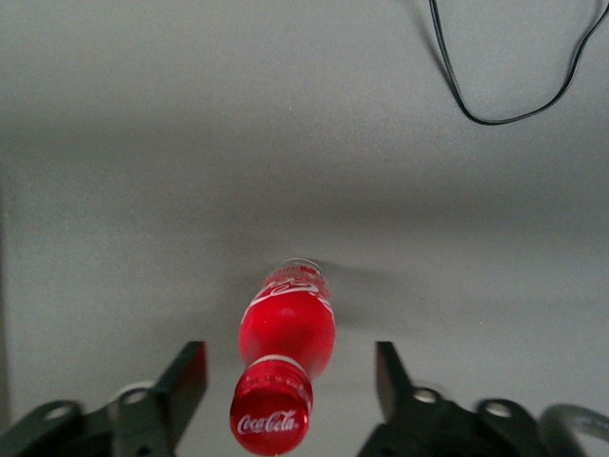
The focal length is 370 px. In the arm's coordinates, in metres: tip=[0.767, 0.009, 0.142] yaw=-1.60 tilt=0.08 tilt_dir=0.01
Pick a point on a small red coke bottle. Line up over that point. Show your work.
Small red coke bottle: at (288, 332)
Spot straight below the gripper: (285, 355)
Offset right in the picture ~ 0.002 m
Offset up in the picture ~ 0.007 m
Picture right, in the arm's axes = (cos(yaw), sin(yaw)) = (cos(-1.60), sin(-1.60)) = (-0.029, -1.000)
Picture up, in the arm's axes = (-sin(yaw), cos(yaw)) = (1.000, -0.029)
Move = offset right * picture right + offset up * picture up = 0.002 * (-0.029, -1.000) + 0.007 * (1.000, -0.029) = (0.007, -0.002) m
Goal = tip + move = (0.767, 0.009) + (0.007, -0.002) = (0.774, 0.007) m
Distance to move = sqrt(0.007**2 + (-0.002)**2) = 0.007 m
Lined up before moving (within 0.02 m)? 0.007 < 0.02, so yes
